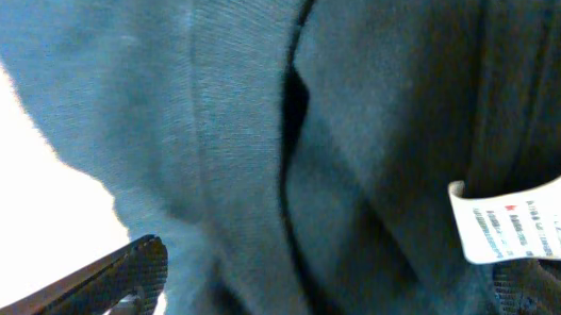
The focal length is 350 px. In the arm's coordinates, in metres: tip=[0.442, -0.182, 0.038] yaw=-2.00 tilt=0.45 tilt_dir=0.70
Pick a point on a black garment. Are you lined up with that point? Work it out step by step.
Black garment: at (471, 54)
Going straight down, the gripper lands at: (347, 233)
Offset right in the picture ≈ 0.030 m
Offset up in the picture ≈ 0.054 m
Picture right, in the arm's axes = (cos(yaw), sin(yaw)) = (cos(-2.00), sin(-2.00)) = (-0.416, -0.909)
Picture up, in the arm's axes = (-sin(yaw), cos(yaw)) = (0.909, -0.416)
Move = offset right · picture right + offset up · picture up = 0.030 · (-0.416, -0.909) + 0.054 · (0.909, -0.416) = (0.037, -0.050) m
Target = tip + move = (0.442, -0.182) + (0.037, -0.050) = (0.479, -0.232) m
Distance to move = √(0.037² + (-0.050)²) = 0.062 m
Lined up (within 0.02 m)? 0.062 ≥ 0.02, so no
